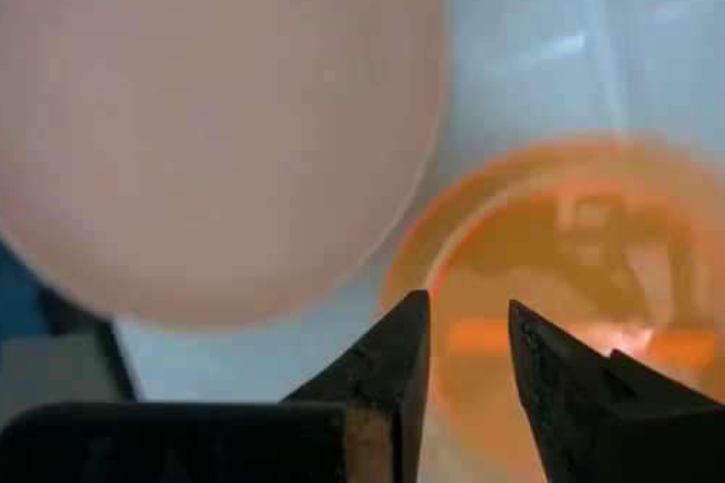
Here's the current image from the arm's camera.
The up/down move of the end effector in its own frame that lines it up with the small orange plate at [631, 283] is 2.4 cm down.
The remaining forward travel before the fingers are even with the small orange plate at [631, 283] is 6.1 cm.
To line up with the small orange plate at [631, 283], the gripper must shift right.
